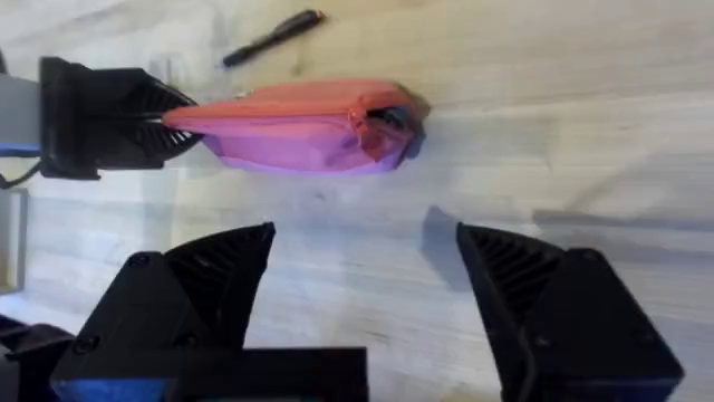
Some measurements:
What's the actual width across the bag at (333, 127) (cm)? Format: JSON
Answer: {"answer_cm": 7.6}
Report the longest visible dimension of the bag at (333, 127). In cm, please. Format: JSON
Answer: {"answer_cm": 22.0}
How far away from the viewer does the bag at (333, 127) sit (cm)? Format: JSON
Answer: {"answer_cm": 29.6}
